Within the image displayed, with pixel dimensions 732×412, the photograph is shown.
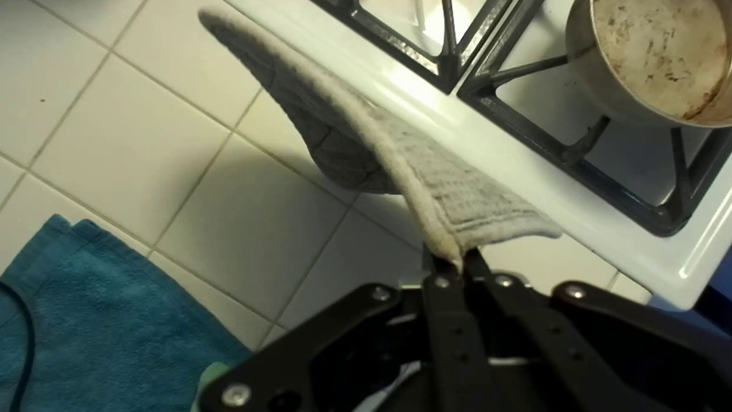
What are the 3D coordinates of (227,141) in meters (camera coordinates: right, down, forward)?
(-0.111, -0.052, 0.354)

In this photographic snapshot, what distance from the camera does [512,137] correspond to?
37.6 centimetres

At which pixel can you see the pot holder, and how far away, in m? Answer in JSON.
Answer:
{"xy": [446, 178], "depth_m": 0.151}

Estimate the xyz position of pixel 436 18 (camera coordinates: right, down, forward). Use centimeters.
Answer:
(6.1, -16.3, 37.8)

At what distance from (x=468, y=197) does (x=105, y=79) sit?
32.6 cm

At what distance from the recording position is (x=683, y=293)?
1.230ft

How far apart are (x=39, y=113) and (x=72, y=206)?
0.077 metres

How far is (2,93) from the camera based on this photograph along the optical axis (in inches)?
13.50

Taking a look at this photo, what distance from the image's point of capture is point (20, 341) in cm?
33.3

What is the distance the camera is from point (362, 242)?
35.4 cm

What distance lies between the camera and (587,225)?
1.228ft

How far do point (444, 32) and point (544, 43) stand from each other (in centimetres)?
9.4

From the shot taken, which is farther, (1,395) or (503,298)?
(1,395)

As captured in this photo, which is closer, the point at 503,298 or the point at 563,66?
the point at 503,298

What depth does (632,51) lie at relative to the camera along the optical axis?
1.138 ft

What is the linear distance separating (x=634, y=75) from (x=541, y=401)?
13.72 inches

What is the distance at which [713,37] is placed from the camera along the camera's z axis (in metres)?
0.353

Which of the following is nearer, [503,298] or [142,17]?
[503,298]
